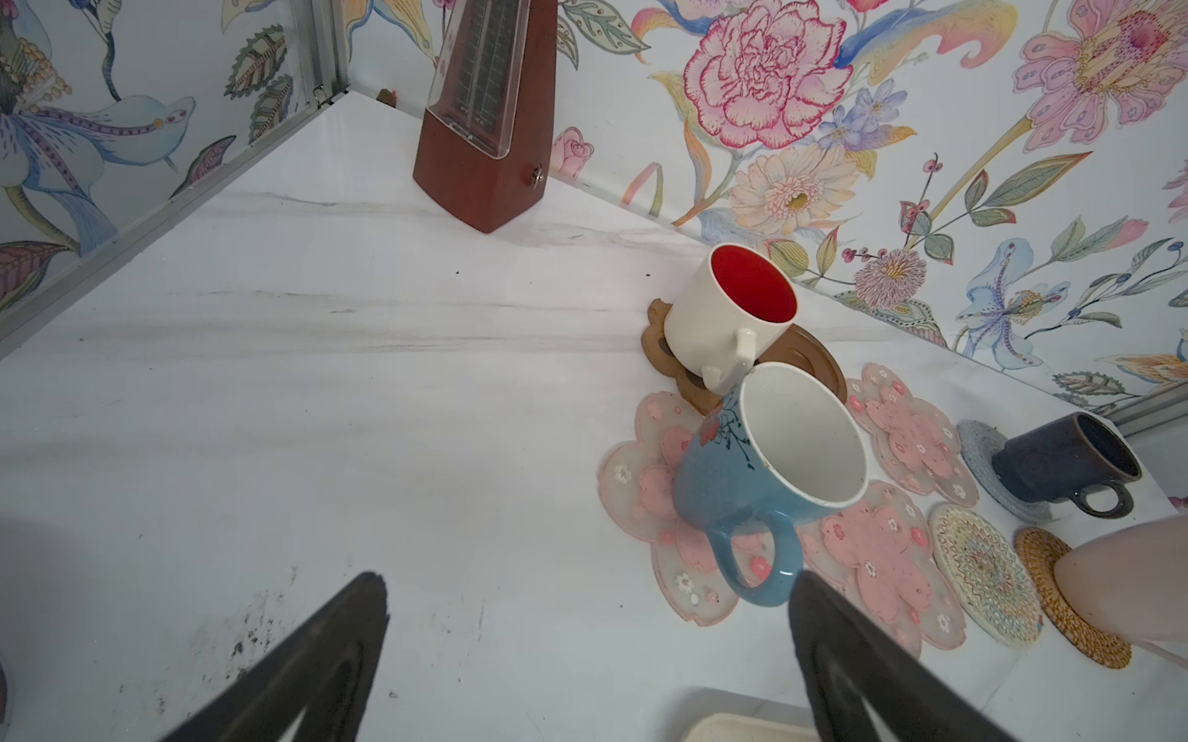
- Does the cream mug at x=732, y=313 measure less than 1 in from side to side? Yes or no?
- No.
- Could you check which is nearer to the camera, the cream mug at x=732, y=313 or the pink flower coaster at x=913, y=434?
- The cream mug.
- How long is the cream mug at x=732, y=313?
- Roughly 4.4 in.
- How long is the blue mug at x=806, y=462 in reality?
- Roughly 4.5 in.
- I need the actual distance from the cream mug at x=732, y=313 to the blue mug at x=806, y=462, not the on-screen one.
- Roughly 4.2 in.
